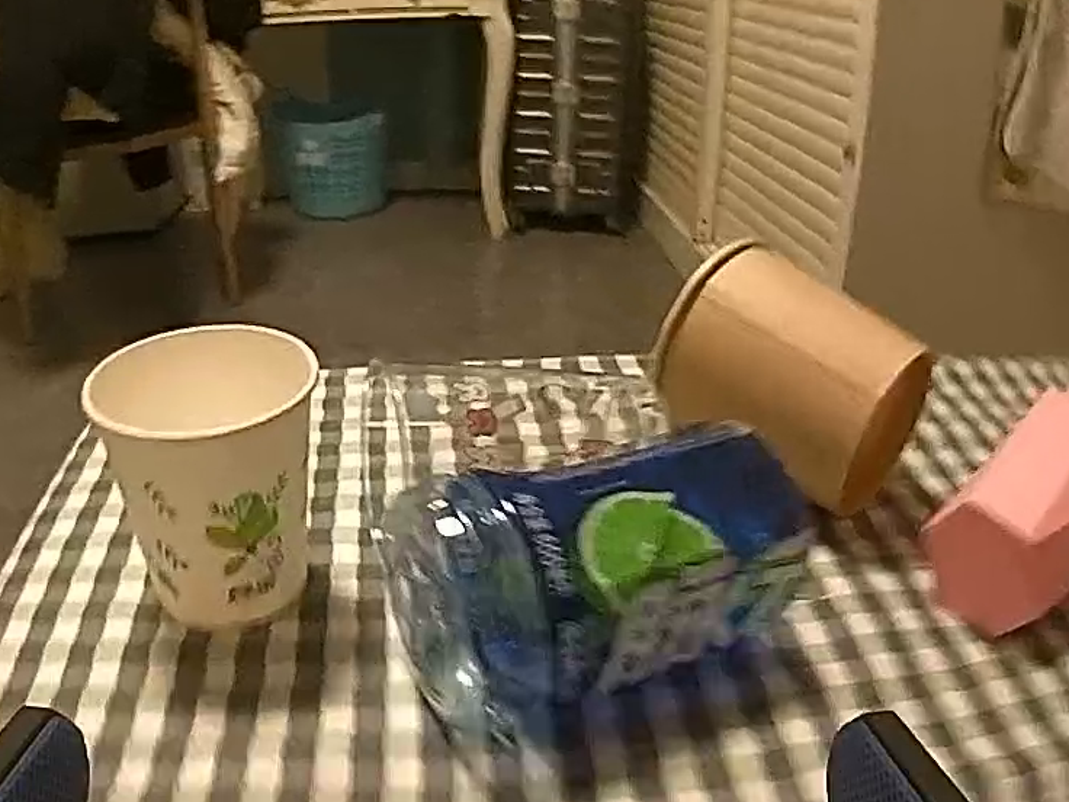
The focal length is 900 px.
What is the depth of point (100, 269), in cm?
204.1
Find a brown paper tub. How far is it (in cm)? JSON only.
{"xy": [769, 349], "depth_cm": 30.5}
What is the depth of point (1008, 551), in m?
0.245
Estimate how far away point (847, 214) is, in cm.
111.7
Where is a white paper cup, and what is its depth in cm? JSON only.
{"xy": [228, 519], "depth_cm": 25.0}
